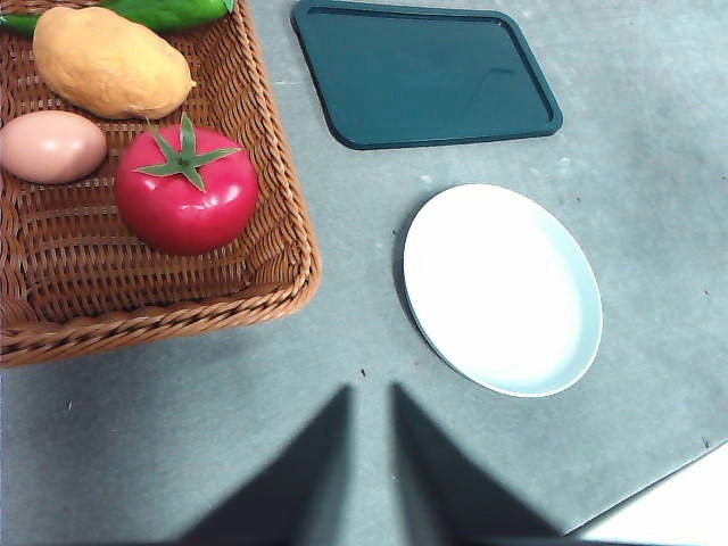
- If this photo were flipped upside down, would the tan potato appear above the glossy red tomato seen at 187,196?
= no
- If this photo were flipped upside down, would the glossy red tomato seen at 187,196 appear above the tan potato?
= yes
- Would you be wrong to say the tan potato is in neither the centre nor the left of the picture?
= yes
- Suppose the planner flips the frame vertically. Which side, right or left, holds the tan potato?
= left
